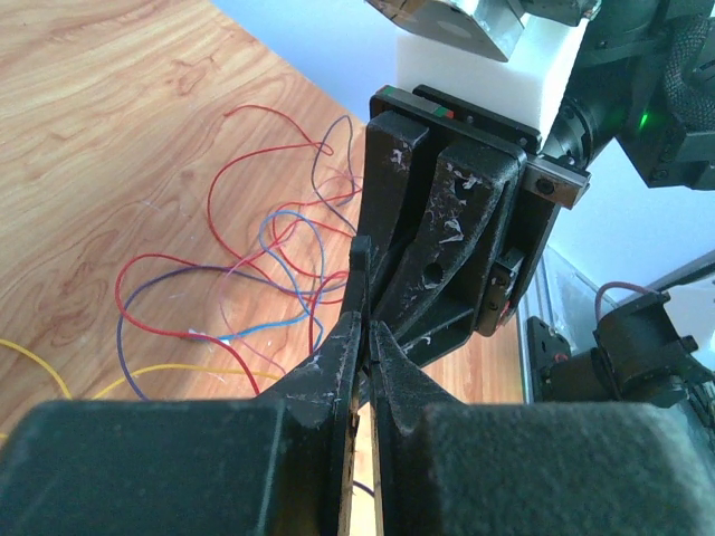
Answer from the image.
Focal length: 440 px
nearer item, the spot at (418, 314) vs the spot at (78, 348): the spot at (418, 314)
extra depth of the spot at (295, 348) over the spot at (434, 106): 155 millimetres
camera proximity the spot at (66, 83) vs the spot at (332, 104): the spot at (66, 83)
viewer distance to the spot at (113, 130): 312 millimetres
